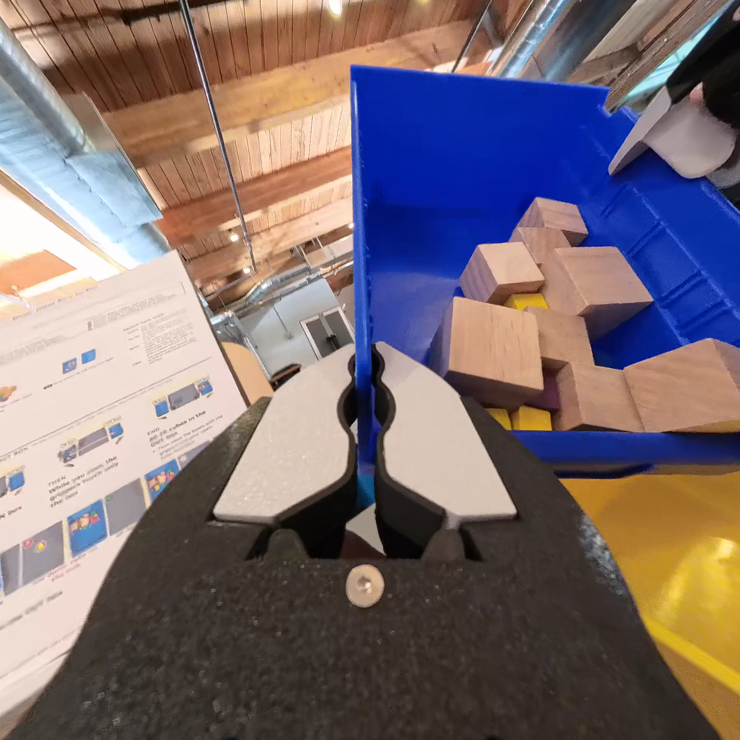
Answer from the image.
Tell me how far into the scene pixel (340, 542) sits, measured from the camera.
About 0.30 m.

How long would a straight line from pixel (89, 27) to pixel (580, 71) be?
About 6.46 m.

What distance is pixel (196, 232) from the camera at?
About 3.63 m.

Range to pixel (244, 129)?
About 2.69 m.

